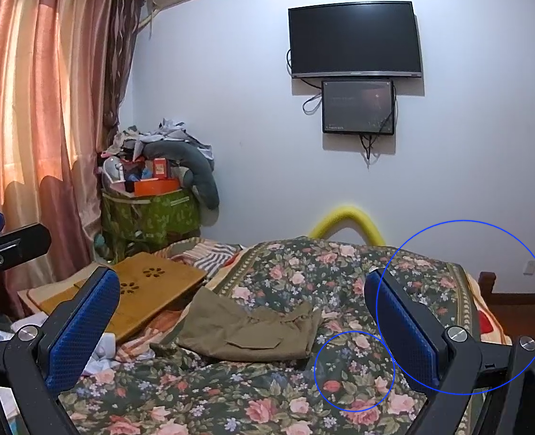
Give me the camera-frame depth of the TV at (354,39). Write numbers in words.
fifty-two inches
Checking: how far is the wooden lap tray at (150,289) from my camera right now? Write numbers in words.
thirty-four inches
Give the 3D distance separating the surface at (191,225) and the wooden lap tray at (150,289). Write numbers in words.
forty-three inches
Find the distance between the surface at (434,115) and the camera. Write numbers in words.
fifty-three inches
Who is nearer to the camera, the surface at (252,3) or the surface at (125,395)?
the surface at (125,395)
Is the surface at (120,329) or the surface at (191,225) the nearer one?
the surface at (120,329)
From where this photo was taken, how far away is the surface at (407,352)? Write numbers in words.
three inches
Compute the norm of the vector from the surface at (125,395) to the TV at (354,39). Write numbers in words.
sixty-eight inches
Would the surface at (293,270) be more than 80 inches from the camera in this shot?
nope
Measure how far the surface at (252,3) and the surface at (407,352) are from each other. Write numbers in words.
eighty inches
